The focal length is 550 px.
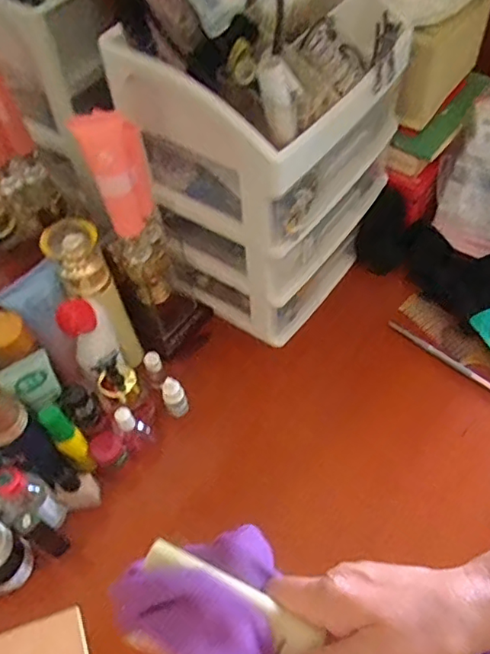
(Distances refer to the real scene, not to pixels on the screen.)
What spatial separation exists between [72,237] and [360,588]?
0.361 m

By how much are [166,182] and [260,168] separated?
135 millimetres

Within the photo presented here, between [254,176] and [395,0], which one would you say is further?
[395,0]

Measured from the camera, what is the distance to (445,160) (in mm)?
657

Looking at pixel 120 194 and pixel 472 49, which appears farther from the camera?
pixel 472 49

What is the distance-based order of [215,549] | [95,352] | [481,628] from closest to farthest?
[481,628] < [215,549] < [95,352]

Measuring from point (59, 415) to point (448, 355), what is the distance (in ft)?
1.293

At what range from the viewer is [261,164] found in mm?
443

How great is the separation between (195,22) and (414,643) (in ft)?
1.494

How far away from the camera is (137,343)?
1.920 feet

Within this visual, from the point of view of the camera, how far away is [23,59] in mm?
532

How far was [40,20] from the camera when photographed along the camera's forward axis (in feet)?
1.647

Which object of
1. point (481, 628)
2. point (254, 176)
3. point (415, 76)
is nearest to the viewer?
point (481, 628)

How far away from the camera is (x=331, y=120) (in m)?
0.476

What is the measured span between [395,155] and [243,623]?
55.2cm

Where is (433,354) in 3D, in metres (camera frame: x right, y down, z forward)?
(0.207, 0.032, 0.584)

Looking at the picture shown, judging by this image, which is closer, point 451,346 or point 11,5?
point 11,5

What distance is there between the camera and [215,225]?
0.529 metres

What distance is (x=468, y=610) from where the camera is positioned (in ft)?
0.767

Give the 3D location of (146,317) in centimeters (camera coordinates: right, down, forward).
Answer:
(-10.4, -0.6, 62.2)

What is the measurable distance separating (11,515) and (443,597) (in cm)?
36.8

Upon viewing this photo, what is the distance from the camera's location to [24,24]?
506mm

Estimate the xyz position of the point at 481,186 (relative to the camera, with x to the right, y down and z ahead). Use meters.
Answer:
(0.277, -0.160, 0.648)
